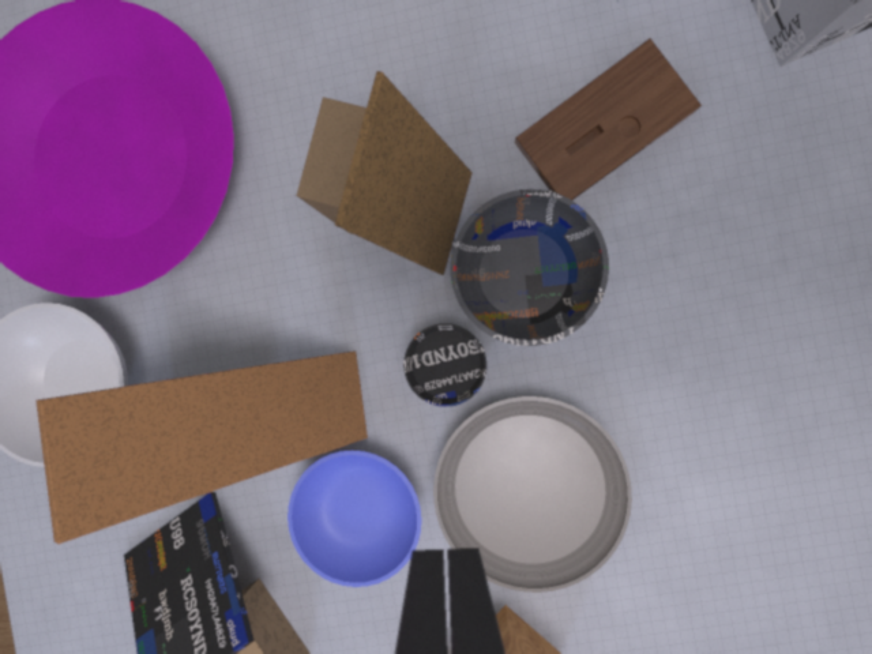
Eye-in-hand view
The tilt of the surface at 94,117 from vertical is 90°.
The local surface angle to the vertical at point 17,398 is 41°.
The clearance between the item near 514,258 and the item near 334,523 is 110 millimetres.
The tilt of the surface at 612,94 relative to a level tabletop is 0°.
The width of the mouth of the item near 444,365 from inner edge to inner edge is 54 millimetres.
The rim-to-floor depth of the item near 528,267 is 35 millimetres.
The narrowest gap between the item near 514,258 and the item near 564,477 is 39 millimetres.
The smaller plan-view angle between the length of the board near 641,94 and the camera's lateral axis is 36°.
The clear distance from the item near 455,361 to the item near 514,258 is 11 millimetres.
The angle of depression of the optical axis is 85°.
